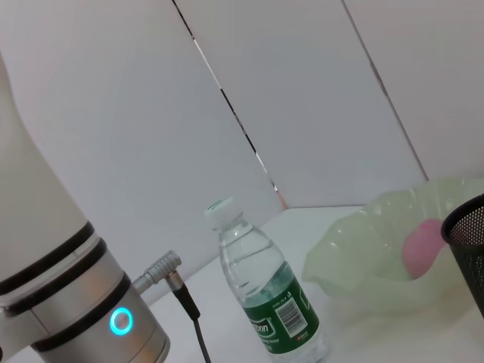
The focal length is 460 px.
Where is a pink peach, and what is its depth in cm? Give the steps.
Location: (422, 246)
Edges: (406, 270), (439, 220)
Size in pixels = sqrt((439 - 406)**2 + (270 - 220)**2) = 60 px
Real size ~ 6.0 cm
Depth = focal length * real size / size in pixels = 460 * 6.0 / 60 = 46.0 cm
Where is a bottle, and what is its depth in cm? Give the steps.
Location: (261, 295)
Edges: (237, 300), (290, 268)
Size in pixels = sqrt((290 - 237)**2 + (300 - 268)**2) = 62 px
Real size ~ 5.8 cm
Depth = focal length * real size / size in pixels = 460 * 5.8 / 62 = 43.0 cm
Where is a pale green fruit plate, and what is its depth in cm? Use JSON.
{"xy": [363, 261], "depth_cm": 54.0}
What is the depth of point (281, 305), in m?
0.42
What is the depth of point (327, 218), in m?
0.80
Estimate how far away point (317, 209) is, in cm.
86.3
